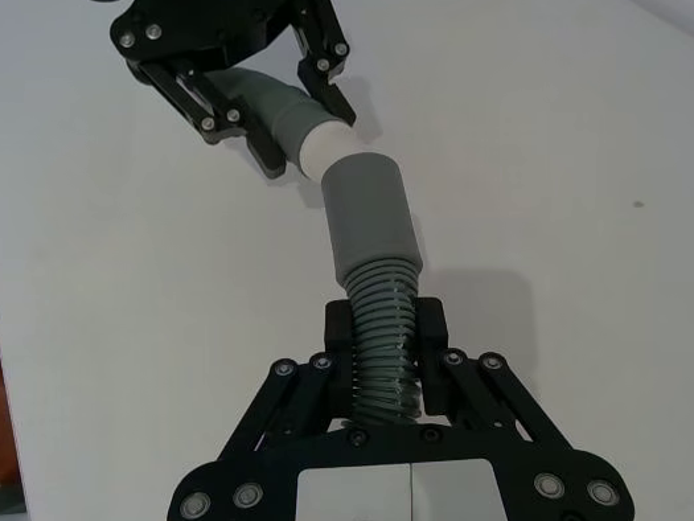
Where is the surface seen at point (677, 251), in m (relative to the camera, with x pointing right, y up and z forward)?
(0.160, 0.004, 0.244)

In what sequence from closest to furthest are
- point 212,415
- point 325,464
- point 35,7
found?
1. point 325,464
2. point 212,415
3. point 35,7

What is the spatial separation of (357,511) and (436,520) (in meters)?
0.015

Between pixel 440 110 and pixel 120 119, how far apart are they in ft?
0.684

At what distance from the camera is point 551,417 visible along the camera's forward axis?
0.210 meters

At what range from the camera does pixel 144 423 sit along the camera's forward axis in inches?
9.03

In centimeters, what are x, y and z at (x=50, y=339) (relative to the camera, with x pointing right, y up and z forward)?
(-14.6, -3.9, 26.0)

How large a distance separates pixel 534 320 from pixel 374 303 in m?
0.104

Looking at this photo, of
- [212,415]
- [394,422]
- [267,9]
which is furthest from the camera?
[212,415]

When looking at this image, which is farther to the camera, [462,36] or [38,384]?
[462,36]

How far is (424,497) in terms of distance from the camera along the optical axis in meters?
0.100

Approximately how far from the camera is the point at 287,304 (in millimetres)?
255

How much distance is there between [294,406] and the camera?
0.140 m

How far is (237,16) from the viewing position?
0.184 m

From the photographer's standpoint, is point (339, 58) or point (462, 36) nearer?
point (339, 58)

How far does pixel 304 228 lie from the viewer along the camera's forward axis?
0.280 m

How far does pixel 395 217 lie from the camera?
6.81 inches

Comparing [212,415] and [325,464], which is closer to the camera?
[325,464]

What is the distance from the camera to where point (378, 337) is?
0.161 meters

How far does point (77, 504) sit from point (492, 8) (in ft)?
1.255

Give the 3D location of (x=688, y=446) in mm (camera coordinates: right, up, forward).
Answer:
(134, -73, 197)

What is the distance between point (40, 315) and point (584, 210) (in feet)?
0.933

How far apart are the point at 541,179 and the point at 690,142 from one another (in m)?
0.087
